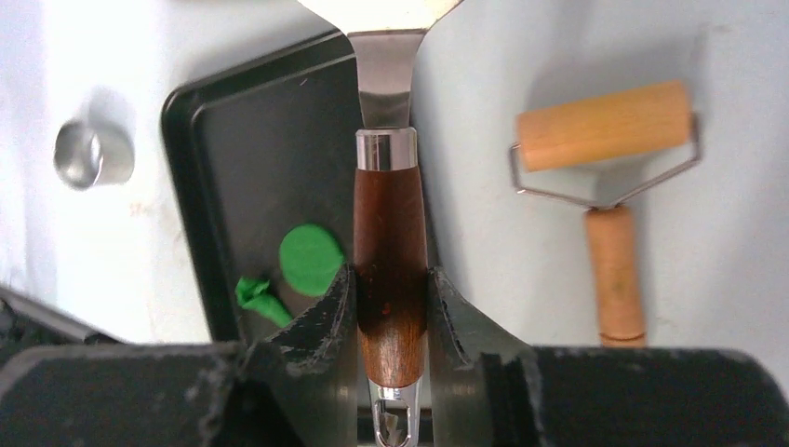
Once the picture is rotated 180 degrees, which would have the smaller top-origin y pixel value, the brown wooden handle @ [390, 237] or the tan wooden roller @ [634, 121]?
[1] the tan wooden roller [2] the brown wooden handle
[2] the brown wooden handle
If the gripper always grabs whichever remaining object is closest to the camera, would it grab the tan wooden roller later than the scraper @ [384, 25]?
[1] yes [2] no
[1] yes
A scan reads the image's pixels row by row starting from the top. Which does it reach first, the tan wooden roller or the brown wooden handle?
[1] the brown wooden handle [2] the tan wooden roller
[2] the tan wooden roller
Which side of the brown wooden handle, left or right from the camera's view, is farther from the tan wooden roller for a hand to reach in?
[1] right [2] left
[2] left
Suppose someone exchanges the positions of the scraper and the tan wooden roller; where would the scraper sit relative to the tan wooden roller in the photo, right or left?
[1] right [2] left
[1] right
